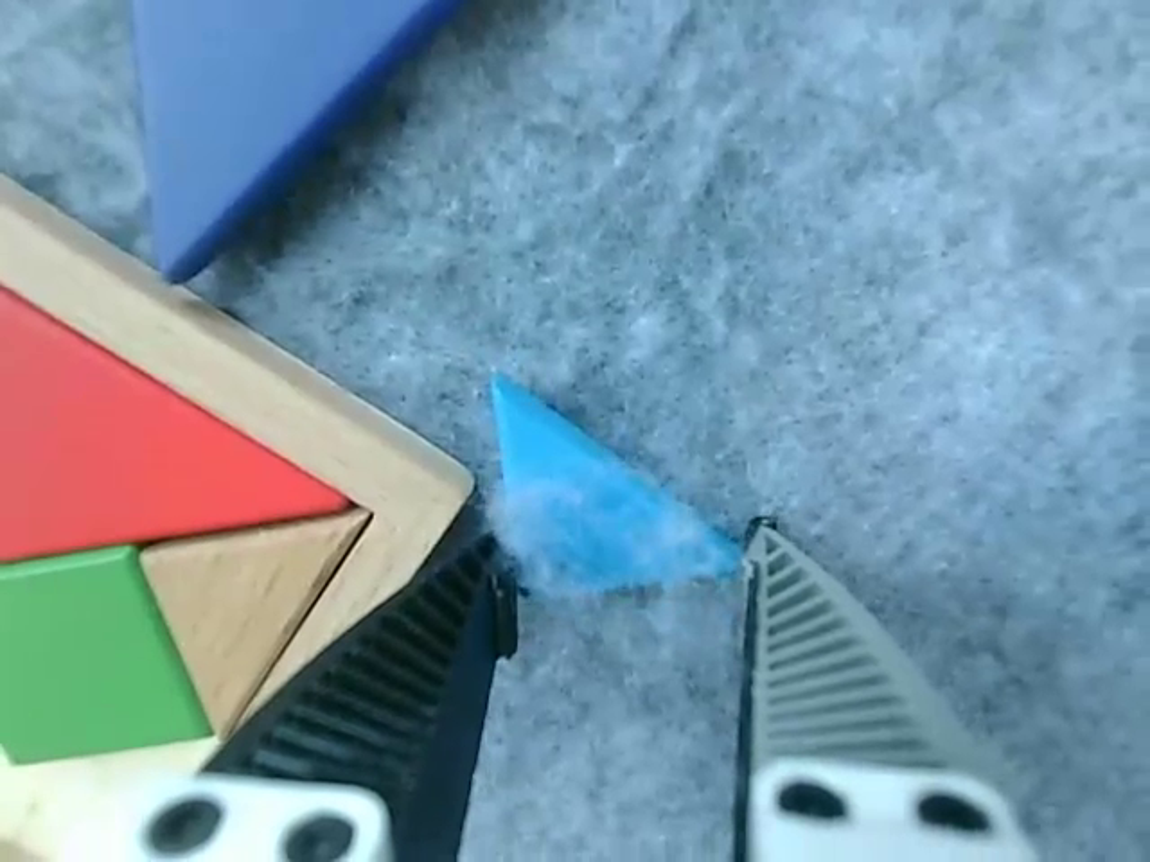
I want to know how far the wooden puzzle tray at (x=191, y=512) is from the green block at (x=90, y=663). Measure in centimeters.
3.2 centimetres
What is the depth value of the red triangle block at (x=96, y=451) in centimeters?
11.4 centimetres
